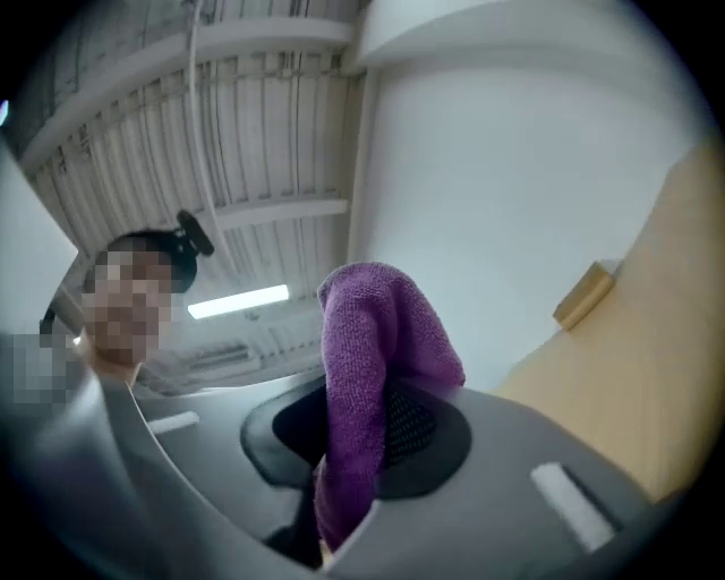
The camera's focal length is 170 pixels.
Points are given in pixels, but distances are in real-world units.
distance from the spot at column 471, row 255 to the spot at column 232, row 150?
1976 millimeters.
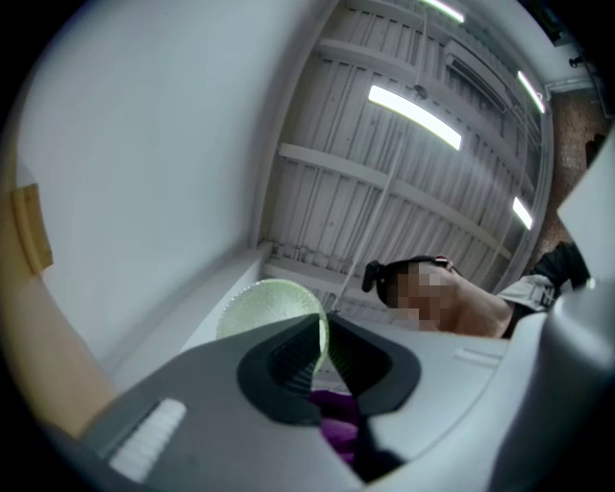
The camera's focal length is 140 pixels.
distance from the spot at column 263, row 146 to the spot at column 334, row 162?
762 millimeters.
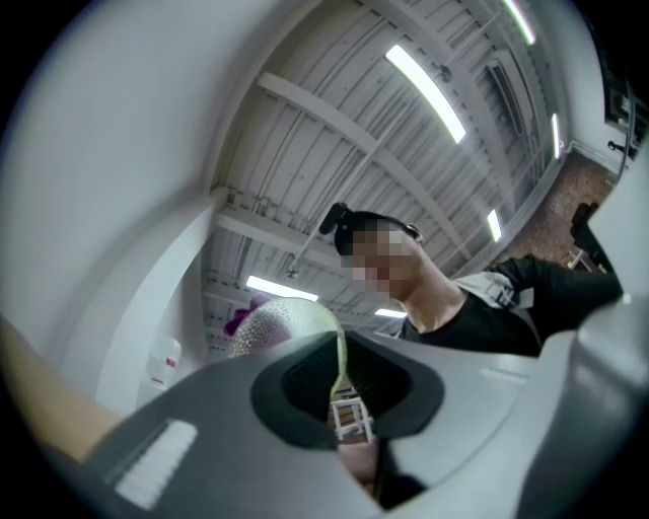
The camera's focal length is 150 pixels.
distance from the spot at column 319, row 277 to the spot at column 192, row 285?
2193 millimeters.
